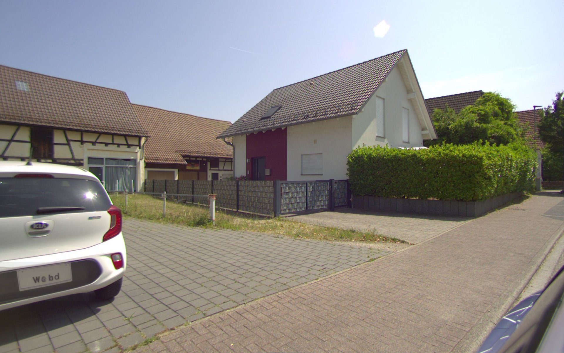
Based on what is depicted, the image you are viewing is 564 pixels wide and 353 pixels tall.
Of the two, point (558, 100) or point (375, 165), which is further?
point (558, 100)

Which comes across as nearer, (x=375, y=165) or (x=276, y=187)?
(x=276, y=187)

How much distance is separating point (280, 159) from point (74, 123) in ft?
45.8

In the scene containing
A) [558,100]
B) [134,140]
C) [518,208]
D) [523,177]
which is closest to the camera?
[518,208]

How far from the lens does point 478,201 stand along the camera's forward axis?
10.5 m

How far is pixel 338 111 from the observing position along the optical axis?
13.8m

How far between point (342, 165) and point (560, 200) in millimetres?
12894

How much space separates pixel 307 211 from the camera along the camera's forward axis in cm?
1220

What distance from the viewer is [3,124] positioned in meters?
16.8

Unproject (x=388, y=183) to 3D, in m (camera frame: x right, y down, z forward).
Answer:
(4.72, 0.44, 12.44)

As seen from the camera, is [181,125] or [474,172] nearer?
[474,172]

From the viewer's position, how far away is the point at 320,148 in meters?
15.3

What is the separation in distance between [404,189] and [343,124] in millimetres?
4262

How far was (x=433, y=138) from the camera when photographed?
23.8 meters

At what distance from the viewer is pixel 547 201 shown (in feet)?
51.0

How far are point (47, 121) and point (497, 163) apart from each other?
23965 millimetres

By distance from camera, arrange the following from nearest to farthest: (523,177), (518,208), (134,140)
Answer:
1. (518,208)
2. (523,177)
3. (134,140)

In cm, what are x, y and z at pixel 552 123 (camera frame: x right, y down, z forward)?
(2236, -387, 2378)

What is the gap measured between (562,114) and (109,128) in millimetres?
35013

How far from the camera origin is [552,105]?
78.6ft

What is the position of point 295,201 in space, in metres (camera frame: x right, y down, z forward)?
(0.66, 1.03, 11.10)

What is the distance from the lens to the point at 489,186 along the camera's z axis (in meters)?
10.8

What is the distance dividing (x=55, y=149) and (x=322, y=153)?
55.8ft
